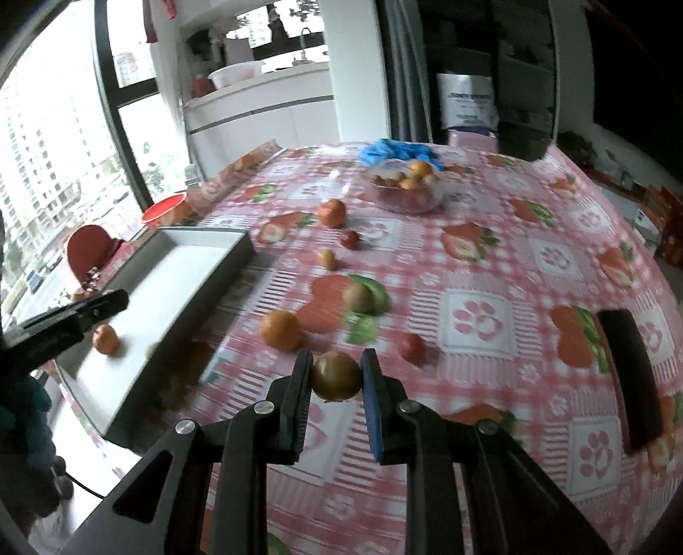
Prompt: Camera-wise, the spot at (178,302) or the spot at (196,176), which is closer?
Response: the spot at (178,302)

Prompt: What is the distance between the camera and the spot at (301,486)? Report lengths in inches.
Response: 5.6 in

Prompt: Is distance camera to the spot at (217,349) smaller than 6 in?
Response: no

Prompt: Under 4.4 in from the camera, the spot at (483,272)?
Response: no

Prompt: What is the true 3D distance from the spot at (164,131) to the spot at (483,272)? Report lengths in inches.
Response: 89.6 in

